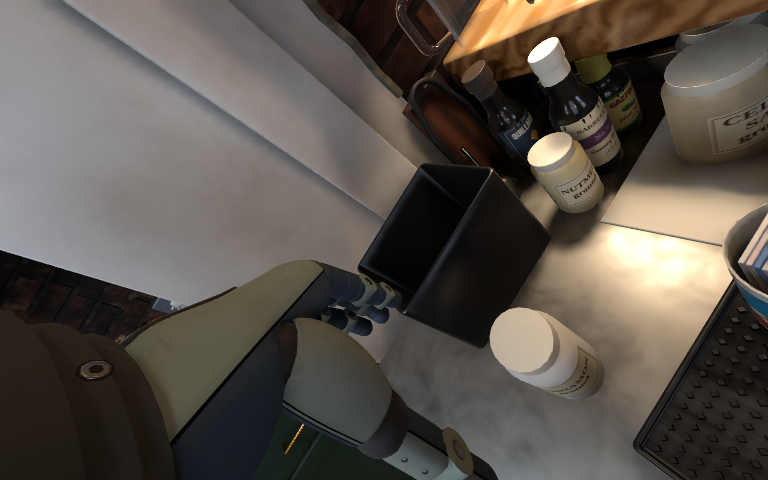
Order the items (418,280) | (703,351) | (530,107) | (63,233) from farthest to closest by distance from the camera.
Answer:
(530,107) → (418,280) → (63,233) → (703,351)

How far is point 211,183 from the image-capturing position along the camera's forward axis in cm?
36.8

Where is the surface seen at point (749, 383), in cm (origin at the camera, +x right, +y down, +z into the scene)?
(29.6, 11.6, 22.5)

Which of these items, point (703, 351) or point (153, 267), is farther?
point (153, 267)

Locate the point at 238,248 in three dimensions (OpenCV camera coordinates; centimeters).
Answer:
(-21.1, 1.2, 40.4)

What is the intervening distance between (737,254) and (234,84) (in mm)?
501

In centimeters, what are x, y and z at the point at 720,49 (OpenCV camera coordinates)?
(29.9, -16.9, 24.7)

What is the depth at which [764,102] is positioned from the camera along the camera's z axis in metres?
0.244

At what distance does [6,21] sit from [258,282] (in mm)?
417

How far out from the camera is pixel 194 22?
0.305 m

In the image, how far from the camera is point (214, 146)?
0.358 metres

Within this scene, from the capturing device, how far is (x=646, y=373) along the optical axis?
0.900ft

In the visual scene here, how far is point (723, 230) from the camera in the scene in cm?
27.7

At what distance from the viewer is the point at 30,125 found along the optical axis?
11.18 inches

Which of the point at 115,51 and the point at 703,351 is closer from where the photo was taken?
the point at 703,351

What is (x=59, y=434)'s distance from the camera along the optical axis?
31 millimetres

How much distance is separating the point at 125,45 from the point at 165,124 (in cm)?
8.0

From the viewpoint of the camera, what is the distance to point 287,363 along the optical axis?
2.81 inches

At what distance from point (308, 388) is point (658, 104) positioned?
0.553 metres

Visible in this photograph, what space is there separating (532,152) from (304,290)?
37.1 cm

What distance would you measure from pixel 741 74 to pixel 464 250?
0.270 metres

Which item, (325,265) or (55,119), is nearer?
(325,265)

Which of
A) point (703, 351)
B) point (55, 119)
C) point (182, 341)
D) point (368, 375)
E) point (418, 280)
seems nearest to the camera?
point (182, 341)
